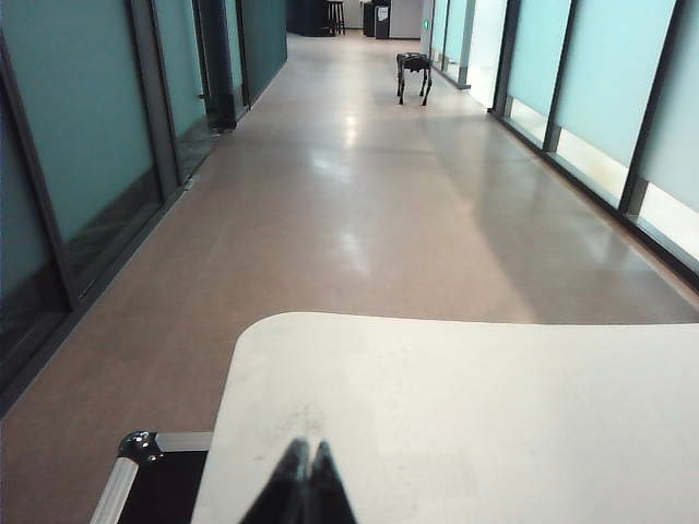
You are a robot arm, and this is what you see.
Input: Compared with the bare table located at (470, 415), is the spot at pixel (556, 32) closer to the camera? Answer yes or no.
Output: no
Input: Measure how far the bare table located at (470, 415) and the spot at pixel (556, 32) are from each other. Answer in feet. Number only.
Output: 8.9
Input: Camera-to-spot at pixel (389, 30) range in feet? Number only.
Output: 17.6
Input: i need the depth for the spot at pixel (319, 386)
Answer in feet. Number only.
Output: 1.2
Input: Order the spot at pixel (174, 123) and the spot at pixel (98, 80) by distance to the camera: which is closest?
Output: spot at pixel (98, 80)
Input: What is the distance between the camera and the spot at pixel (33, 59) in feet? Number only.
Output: 4.4
